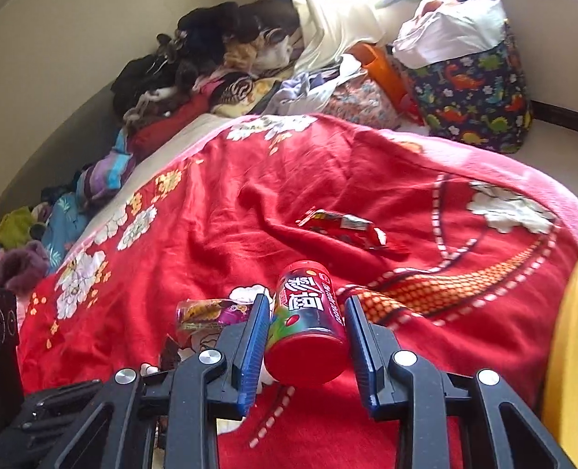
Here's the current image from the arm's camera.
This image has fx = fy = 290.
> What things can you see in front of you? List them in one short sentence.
I see my black gripper fingers, a red rounded object, shiny wrappers, a red floral cloth, a heap of clothes, a patterned bag and part of something yellow.
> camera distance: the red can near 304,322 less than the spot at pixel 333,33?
Yes.
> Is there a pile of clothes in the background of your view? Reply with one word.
Yes
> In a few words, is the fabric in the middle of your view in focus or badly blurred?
Mostly in focus
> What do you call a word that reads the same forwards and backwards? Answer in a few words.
A palindrome
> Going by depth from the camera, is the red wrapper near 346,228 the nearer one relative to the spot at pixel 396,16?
Yes.
